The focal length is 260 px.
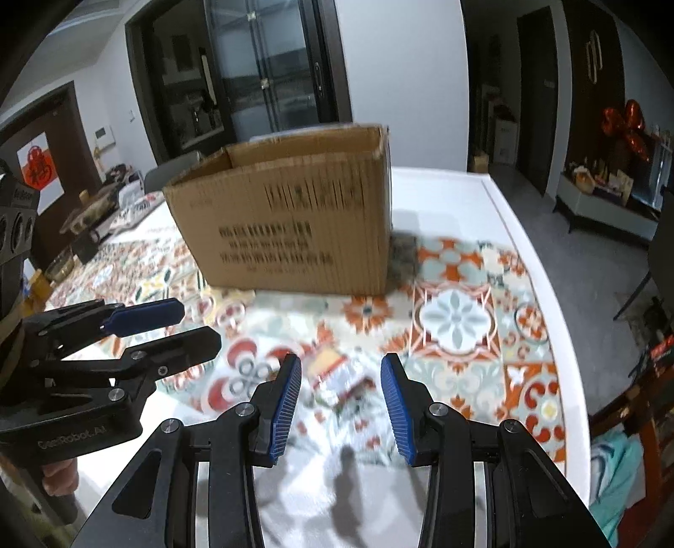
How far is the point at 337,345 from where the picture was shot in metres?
0.240

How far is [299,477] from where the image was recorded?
0.157 meters

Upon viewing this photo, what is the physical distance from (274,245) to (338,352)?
0.389 ft

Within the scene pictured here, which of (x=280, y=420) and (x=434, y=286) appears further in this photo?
(x=434, y=286)

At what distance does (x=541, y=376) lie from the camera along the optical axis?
17.7 cm

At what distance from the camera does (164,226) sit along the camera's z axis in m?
0.547

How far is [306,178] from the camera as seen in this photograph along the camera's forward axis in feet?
0.614

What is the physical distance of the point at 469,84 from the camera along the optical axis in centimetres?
82.7

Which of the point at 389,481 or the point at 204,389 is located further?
the point at 204,389

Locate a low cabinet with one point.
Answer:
(602,202)

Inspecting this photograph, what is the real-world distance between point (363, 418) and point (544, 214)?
94.81 inches

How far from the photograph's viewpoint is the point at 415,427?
73 millimetres

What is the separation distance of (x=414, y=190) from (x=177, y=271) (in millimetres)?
456

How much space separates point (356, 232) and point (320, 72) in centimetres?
137.3

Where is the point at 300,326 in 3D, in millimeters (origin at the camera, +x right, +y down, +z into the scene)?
(-41, 37, 262)

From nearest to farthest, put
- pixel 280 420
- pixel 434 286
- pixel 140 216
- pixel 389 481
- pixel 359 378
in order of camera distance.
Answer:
pixel 280 420
pixel 389 481
pixel 359 378
pixel 434 286
pixel 140 216

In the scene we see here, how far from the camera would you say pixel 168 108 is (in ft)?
4.468

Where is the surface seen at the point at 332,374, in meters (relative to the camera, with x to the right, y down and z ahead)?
(-0.007, 0.067, 0.201)
